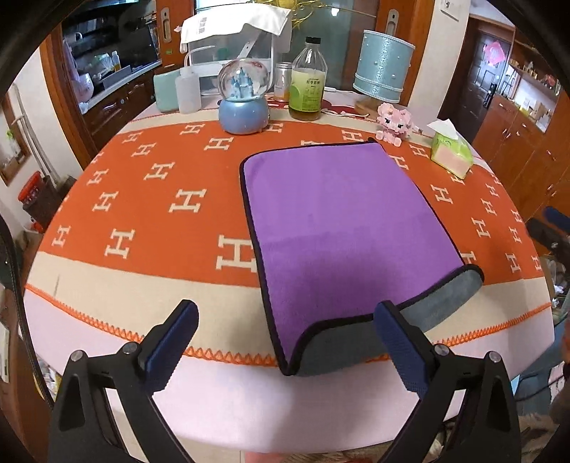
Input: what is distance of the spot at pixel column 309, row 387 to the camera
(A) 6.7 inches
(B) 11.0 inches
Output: A
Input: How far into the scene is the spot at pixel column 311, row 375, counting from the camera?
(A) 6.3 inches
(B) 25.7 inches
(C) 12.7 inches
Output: A
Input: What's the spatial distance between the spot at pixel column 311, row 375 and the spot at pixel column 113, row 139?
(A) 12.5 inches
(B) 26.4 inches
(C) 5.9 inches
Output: B
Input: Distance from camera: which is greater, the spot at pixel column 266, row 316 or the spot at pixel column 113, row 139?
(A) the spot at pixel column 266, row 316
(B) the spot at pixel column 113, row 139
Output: B
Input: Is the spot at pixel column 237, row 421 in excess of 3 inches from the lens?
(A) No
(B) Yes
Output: B
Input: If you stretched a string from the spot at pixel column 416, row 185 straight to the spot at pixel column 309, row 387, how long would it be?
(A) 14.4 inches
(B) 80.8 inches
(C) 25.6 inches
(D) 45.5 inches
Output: A
